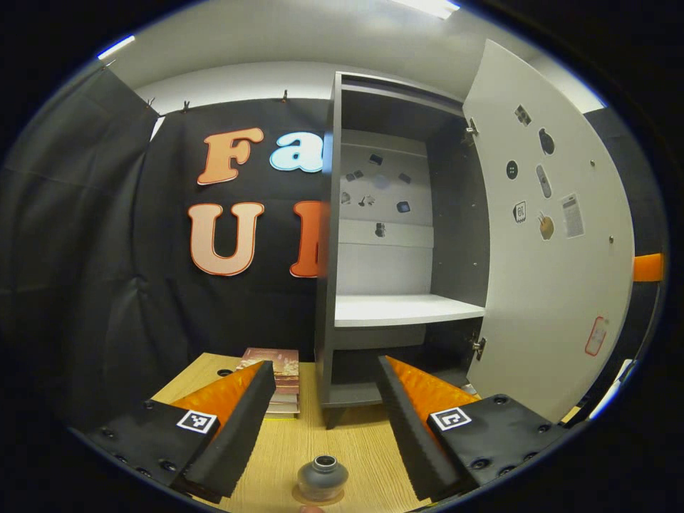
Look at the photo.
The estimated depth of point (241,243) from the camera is 74.6 cm.
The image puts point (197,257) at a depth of 73.6 cm.
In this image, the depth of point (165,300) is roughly 71.0 cm.
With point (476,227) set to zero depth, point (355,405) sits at -11.5 cm.
